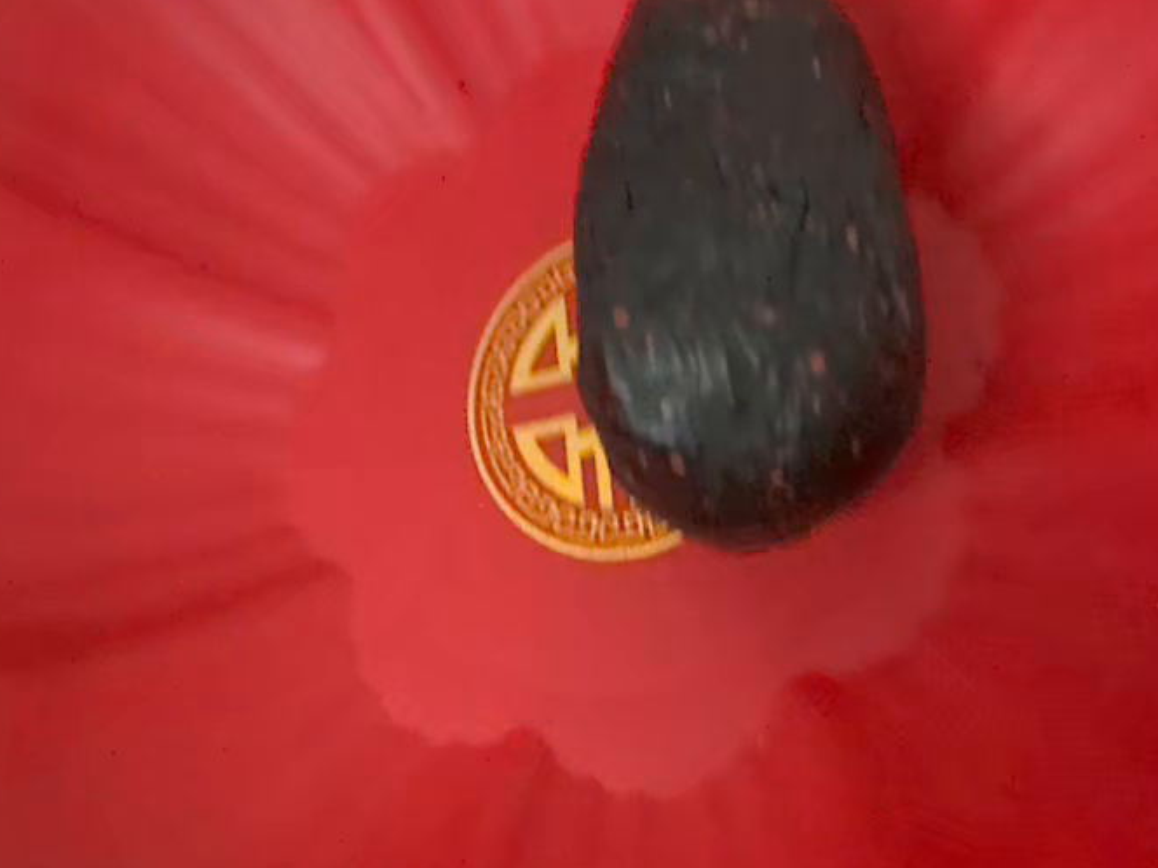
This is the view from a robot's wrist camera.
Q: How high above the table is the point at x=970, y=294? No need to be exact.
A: Around 0.00 meters.
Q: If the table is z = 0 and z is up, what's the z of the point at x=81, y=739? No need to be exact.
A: Around 0.04 meters.
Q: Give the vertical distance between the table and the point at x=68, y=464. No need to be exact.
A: Around 0.03 meters.
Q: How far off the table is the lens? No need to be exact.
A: Around 0.20 meters.
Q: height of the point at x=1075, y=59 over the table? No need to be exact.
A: Around 0.02 meters.
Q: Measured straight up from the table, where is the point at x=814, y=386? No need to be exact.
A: Around 0.05 meters.
